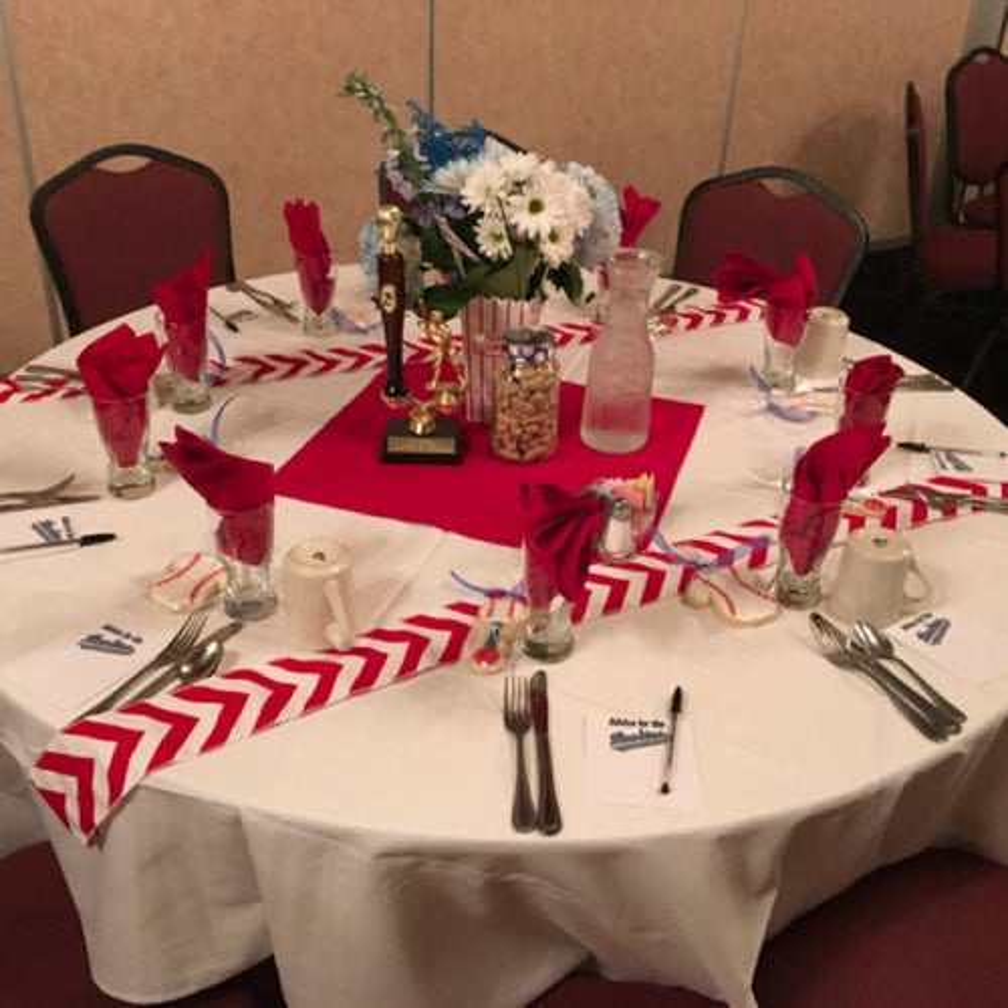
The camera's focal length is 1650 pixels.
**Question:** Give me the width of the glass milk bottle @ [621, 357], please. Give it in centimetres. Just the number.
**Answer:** 7.4

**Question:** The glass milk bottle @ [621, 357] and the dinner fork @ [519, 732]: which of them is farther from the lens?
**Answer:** glass milk bottle

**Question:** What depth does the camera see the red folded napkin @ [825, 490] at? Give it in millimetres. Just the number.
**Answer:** 1634

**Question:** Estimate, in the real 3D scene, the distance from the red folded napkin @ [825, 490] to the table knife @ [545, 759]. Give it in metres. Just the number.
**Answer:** 0.399

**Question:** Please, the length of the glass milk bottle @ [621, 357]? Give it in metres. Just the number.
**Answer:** 0.239

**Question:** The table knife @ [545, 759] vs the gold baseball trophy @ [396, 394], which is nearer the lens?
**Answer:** table knife

